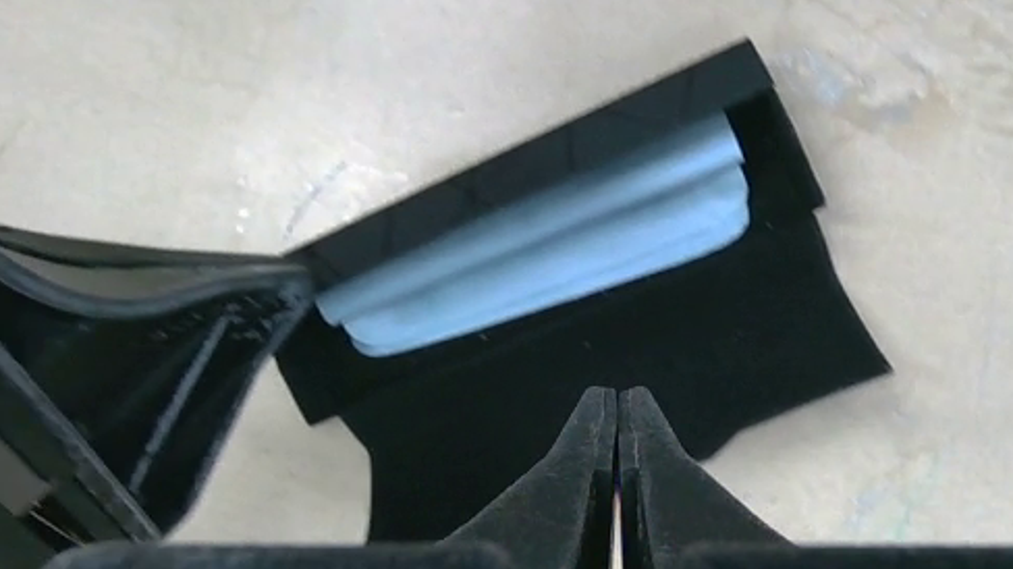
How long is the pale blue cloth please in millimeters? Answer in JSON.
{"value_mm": 131}
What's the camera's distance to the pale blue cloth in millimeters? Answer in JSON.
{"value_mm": 247}
